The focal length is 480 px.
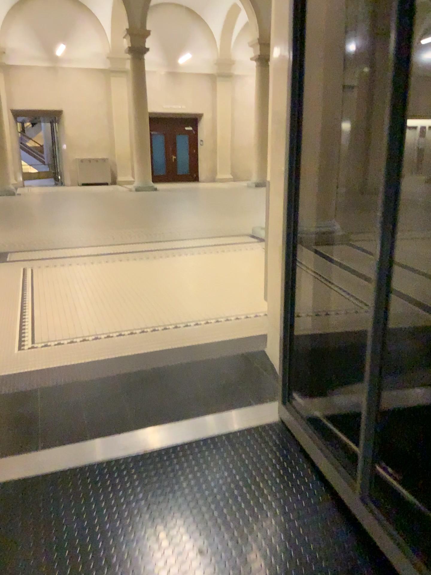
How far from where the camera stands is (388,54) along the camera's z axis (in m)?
1.51

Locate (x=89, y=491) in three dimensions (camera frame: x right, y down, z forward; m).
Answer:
(-0.46, 0.78, 1.77)

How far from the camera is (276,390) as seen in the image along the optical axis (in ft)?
8.13

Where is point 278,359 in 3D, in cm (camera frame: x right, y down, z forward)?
(34, 41, 253)

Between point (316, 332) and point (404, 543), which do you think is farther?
point (316, 332)

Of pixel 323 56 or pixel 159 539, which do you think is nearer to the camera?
pixel 159 539

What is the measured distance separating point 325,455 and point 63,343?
197 centimetres

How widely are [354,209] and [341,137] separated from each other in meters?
0.30

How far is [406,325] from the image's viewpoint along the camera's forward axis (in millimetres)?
1522

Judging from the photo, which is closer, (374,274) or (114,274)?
(374,274)

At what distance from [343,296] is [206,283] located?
278 cm

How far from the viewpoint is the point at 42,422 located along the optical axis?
7.26ft

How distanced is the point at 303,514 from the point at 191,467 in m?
0.47

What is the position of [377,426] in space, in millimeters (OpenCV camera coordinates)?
(519, 464, 1525)

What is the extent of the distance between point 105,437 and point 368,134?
5.26ft

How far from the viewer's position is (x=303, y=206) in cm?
194

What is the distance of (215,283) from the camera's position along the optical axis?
180 inches

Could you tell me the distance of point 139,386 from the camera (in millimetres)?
2570

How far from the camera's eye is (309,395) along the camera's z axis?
2127 millimetres

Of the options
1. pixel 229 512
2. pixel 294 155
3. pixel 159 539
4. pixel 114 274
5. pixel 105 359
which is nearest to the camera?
pixel 159 539

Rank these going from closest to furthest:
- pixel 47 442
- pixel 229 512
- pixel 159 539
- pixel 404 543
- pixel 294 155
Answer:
pixel 404 543 < pixel 159 539 < pixel 229 512 < pixel 294 155 < pixel 47 442

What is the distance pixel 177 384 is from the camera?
8.52ft

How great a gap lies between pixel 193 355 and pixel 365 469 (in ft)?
5.34
